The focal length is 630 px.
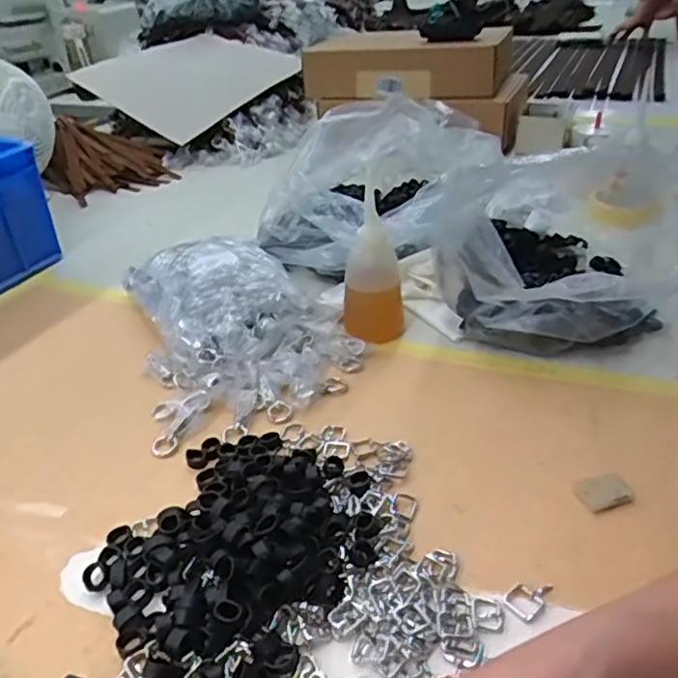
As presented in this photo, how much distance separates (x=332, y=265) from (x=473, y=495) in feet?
1.150

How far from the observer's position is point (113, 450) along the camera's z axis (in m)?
0.560

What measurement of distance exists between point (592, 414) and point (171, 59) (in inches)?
59.63

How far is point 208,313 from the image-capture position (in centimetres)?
64.7

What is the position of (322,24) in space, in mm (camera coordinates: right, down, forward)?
(-46, -858, 1713)

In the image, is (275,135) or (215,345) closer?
(215,345)

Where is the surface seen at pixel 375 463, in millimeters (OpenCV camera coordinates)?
(30, 102, 518)

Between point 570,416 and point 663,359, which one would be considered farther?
point 663,359

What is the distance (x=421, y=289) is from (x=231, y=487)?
0.364 meters

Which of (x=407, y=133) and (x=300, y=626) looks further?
(x=407, y=133)

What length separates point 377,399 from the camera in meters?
0.603

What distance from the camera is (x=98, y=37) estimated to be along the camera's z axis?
2.071 metres

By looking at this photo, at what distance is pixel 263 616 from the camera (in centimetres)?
39.6

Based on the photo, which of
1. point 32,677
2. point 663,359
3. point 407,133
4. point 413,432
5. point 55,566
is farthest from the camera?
point 407,133

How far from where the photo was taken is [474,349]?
0.654 metres

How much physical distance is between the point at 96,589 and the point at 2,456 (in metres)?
0.193

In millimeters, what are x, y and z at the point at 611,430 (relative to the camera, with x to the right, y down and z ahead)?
(236, 79, 544)

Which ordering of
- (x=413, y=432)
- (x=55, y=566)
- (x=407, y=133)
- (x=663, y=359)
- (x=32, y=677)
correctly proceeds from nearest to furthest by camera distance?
(x=32, y=677)
(x=55, y=566)
(x=413, y=432)
(x=663, y=359)
(x=407, y=133)

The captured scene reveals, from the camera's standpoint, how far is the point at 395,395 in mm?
606

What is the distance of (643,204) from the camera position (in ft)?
2.957

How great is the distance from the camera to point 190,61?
5.351ft

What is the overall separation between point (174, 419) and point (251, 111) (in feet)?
2.844

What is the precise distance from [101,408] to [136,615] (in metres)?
0.254
